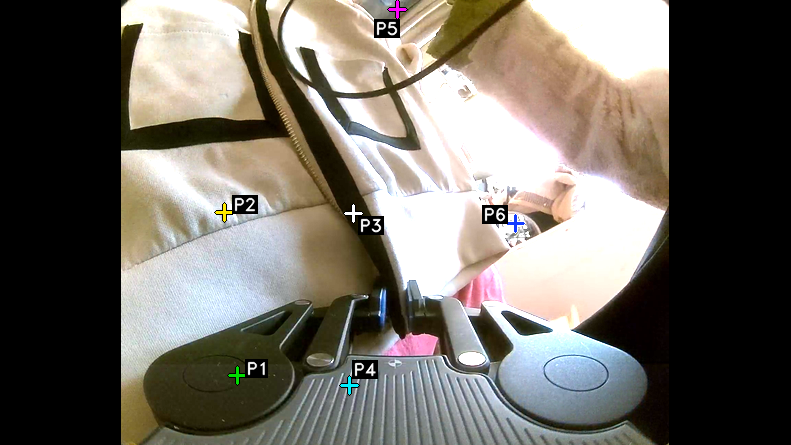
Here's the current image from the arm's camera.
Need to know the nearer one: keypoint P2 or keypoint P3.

keypoint P2

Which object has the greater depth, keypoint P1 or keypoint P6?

keypoint P6

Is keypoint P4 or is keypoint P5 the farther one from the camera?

keypoint P5

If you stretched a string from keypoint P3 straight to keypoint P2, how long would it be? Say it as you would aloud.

seven centimetres

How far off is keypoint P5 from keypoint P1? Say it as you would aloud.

one hundred ninety-three centimetres

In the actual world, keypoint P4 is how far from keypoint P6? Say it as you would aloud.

one hundred eighty-five centimetres

